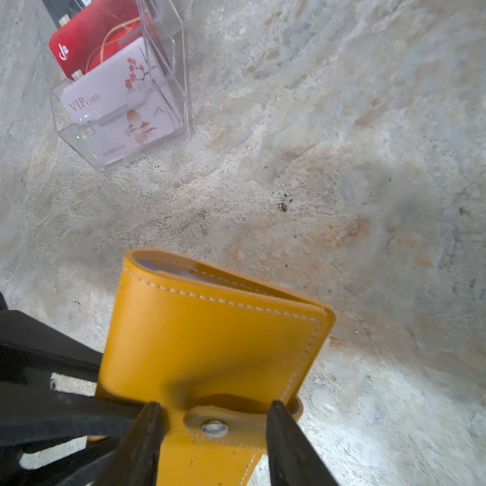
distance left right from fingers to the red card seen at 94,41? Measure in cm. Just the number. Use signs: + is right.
-8
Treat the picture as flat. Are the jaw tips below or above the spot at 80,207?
below
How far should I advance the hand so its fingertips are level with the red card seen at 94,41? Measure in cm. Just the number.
19
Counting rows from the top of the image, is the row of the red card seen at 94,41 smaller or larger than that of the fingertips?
smaller
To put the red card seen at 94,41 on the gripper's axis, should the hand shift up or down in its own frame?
up
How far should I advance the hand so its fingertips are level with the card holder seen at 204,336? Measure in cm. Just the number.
1
